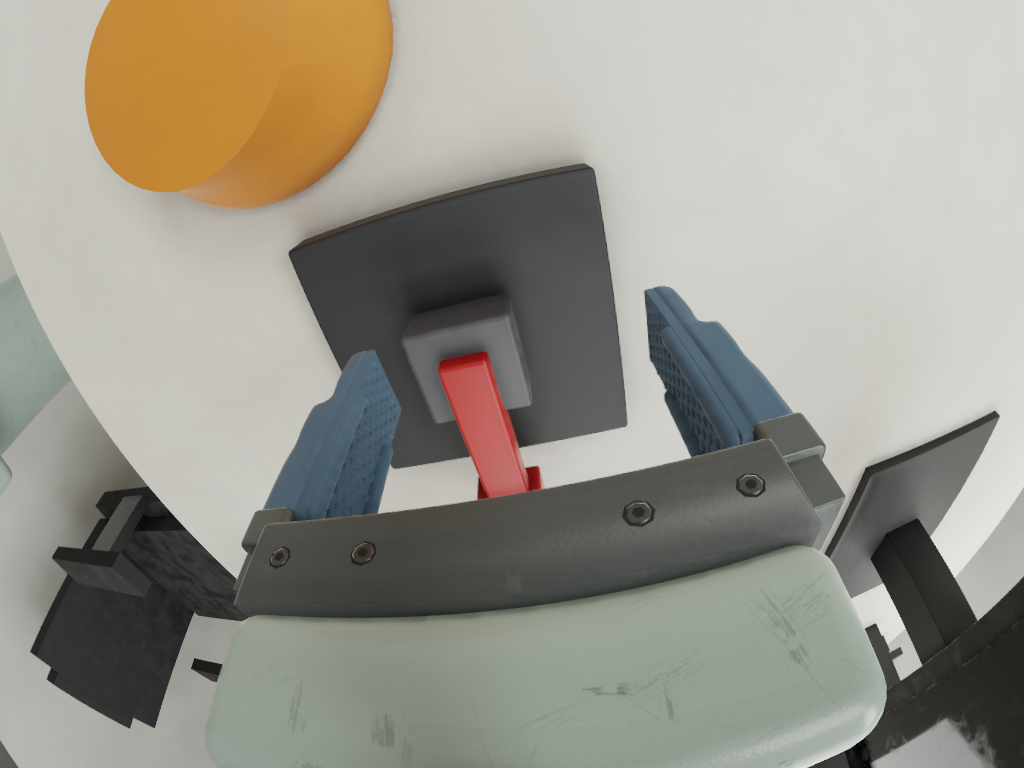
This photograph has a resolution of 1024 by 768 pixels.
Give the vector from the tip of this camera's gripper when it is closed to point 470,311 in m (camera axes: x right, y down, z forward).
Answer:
(-0.019, -0.020, 0.034)

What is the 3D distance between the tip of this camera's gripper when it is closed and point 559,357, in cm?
6.8

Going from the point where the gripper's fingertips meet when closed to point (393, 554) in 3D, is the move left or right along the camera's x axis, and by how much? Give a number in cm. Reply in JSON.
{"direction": "left", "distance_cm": 1.9}

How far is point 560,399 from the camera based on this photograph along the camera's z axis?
0.760ft

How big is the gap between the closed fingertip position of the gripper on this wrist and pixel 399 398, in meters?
0.099

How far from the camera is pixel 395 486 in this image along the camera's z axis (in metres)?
0.297

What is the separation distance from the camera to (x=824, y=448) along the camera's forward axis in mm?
68

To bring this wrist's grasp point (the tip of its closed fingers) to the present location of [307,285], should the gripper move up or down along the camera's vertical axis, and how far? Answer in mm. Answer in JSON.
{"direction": "up", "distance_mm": 36}

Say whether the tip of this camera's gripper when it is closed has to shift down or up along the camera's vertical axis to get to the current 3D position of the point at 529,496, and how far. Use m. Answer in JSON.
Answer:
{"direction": "down", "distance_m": 0.029}

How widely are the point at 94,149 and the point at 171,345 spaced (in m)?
0.141

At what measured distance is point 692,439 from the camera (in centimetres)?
11.1

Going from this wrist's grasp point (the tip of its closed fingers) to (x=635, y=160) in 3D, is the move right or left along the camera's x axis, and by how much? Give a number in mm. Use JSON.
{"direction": "right", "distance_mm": 57}

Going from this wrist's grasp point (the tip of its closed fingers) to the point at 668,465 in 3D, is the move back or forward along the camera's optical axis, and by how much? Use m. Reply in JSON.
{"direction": "back", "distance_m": 0.088}

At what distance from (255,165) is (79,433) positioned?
164.0 cm

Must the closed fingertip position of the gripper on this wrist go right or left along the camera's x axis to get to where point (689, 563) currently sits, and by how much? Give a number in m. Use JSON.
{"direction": "right", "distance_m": 0.022}

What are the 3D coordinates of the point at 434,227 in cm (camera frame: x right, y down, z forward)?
(-3.3, -6.7, 17.8)

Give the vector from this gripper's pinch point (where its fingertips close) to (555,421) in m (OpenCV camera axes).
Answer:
(0.023, 0.032, 0.087)

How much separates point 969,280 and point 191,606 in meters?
1.761

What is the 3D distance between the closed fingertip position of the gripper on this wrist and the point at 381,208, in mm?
103

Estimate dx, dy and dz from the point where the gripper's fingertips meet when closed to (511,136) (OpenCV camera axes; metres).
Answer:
(-0.001, -0.099, 0.021)
